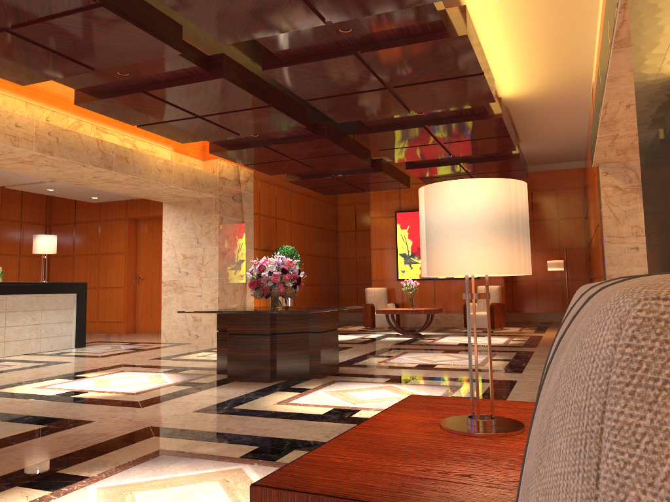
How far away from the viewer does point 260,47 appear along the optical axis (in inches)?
303

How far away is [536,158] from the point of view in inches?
582

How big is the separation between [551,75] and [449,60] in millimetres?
3730

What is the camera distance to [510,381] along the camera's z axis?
19.2 ft

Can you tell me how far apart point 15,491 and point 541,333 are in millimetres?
10557

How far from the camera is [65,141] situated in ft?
25.4

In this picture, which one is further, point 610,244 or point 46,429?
point 610,244

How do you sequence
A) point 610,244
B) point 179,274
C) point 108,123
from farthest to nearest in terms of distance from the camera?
point 179,274
point 108,123
point 610,244

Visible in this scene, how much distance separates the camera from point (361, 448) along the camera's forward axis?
1.55 meters

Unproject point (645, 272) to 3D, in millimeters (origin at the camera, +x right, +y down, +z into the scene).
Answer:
(4412, 632, 8239)

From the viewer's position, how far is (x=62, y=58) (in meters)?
5.75

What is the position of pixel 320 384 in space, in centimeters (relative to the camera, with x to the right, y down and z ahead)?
(-15, 159, 588)

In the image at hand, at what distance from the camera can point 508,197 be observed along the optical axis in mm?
1680

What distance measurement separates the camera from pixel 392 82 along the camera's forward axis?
21.6 ft

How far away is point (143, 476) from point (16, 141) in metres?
5.49

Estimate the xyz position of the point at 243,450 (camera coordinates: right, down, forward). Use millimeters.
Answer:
(-555, 1343, 3499)

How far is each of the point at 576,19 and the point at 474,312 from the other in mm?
6526

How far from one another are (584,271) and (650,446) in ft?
52.4

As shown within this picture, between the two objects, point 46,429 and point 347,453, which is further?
point 46,429

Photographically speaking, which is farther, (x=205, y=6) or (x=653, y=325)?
(x=205, y=6)

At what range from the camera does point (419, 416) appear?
75.3 inches

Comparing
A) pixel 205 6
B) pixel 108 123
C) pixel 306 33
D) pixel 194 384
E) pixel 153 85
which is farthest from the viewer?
pixel 108 123

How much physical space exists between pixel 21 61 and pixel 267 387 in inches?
161
